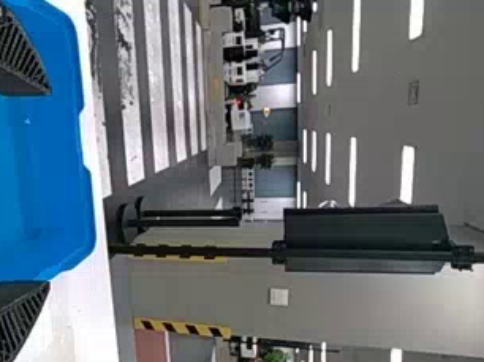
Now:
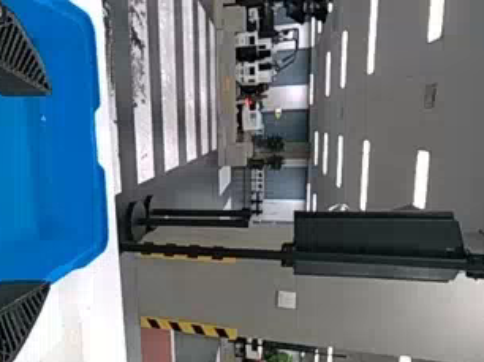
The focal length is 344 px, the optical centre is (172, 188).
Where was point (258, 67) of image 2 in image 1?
[245, 67]
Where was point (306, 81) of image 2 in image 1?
[293, 80]
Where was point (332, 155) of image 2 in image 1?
[321, 153]
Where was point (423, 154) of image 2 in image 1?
[408, 149]
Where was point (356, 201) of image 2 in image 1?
[345, 197]
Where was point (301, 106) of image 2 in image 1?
[288, 105]
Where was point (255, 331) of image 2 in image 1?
[249, 329]
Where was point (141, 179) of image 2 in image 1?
[131, 181]
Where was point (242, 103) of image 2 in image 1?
[231, 103]
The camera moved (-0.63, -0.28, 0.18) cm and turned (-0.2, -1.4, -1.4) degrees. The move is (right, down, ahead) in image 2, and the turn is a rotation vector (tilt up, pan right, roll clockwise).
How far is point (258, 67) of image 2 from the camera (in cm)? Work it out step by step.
Same point in image 1: (245, 67)
Lens distortion: small
With the camera's turn undone = (245, 67) rotated by (0.2, 1.4, 1.4) degrees = (257, 67)
Disparity in x = 257 − 258 = -1 px, too small to triangulate
Depth by eye ≈ 942.1 cm
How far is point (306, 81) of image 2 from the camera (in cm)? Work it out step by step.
Same point in image 1: (293, 80)
Lens distortion: small
With the camera's turn undone = (293, 80) rotated by (0.2, 1.4, 1.4) degrees = (305, 81)
Disparity in x = 305 − 306 = -1 px, too small to triangulate
Depth by eye ≈ 1126.7 cm
